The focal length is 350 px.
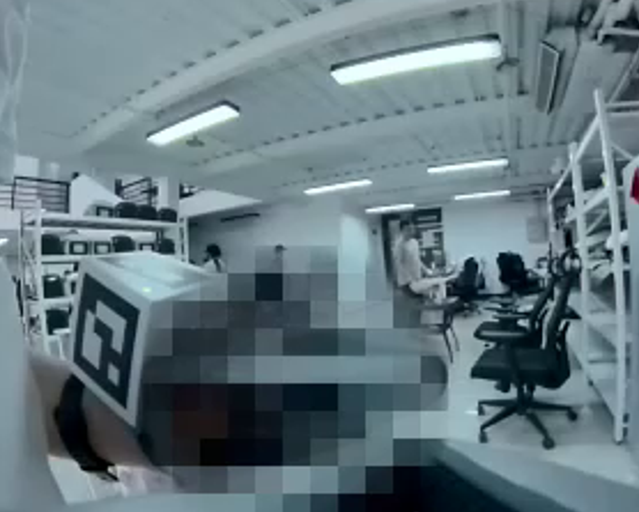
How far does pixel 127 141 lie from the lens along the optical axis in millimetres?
4041

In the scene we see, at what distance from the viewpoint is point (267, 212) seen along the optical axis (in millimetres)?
5126

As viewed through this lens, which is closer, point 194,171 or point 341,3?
point 341,3

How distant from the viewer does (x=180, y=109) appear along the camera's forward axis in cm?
361.0

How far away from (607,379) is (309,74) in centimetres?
353.3

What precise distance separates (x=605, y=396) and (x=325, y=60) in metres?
3.369

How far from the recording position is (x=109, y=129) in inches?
140.01

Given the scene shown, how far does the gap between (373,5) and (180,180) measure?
153.54 inches

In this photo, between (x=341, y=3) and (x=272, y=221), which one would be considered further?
(x=272, y=221)

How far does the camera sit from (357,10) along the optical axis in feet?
6.776

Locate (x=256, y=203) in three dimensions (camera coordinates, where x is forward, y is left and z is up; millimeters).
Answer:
(5154, 920, 755)

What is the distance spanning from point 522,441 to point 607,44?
8.879 feet

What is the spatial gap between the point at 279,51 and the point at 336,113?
62.64 inches

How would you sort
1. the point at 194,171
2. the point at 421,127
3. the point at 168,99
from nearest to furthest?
1. the point at 168,99
2. the point at 421,127
3. the point at 194,171

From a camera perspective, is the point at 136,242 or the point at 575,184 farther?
the point at 136,242

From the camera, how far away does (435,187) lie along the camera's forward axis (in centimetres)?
441.3

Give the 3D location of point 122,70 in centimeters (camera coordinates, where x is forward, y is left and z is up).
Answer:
(283.1, 177.8, 157.5)

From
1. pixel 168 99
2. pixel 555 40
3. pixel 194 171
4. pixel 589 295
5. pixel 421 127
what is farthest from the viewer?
pixel 194 171

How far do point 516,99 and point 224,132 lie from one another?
3.461 metres

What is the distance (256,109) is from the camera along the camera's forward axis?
3.757 m

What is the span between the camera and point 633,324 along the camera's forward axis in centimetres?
123.3

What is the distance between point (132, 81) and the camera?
301.9cm

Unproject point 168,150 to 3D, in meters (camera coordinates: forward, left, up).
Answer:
(4.510, 1.982, 1.340)
